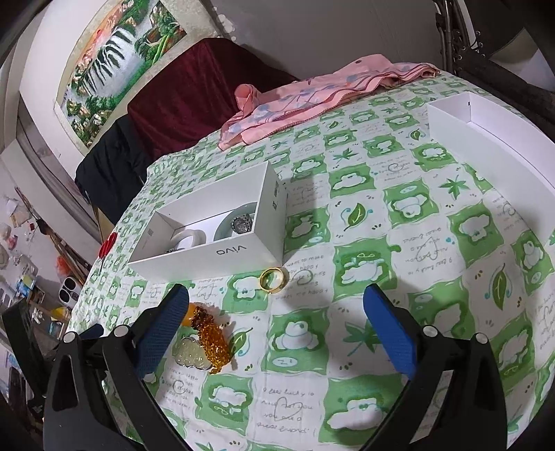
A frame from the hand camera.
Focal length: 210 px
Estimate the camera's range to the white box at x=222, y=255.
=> 16.5 cm
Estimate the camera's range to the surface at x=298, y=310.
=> 13.8 cm
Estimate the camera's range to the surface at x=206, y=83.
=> 47.5 cm
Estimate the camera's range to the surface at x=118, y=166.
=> 77.7 cm
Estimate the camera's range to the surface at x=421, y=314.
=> 9.6 cm
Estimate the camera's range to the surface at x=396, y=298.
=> 11.0 cm
